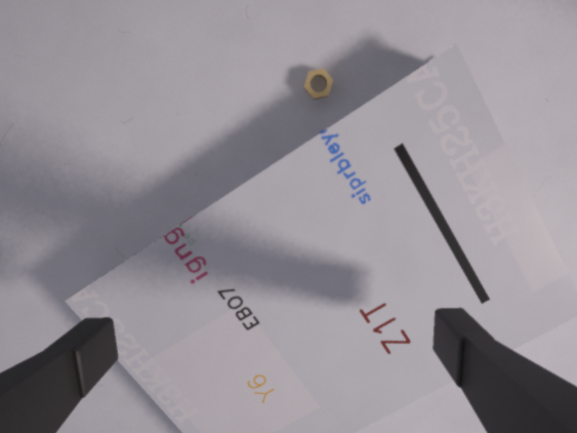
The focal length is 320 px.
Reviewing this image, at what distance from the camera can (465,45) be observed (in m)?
0.116

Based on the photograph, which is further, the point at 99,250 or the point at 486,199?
the point at 99,250

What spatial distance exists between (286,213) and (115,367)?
116 millimetres

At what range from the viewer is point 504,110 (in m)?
0.121

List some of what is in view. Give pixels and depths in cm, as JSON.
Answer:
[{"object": "nut", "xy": [322, 75], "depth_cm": 11.6}, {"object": "book", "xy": [337, 275], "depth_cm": 12.2}]

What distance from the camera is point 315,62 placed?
0.120m

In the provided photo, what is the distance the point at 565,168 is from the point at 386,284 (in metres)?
0.089

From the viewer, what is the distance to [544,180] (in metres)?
0.127

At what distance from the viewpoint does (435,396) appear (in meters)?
0.155

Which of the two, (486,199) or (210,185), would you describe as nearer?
(486,199)

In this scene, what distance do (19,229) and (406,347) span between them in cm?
16.9

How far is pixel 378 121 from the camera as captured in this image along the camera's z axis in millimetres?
108

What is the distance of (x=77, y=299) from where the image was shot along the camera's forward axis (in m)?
0.129

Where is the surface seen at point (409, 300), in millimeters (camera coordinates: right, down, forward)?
(48, 33, 124)

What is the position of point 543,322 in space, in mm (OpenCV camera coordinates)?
(102, 42, 124)

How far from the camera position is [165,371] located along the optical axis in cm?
13.6

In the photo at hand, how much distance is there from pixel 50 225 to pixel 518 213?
187 mm
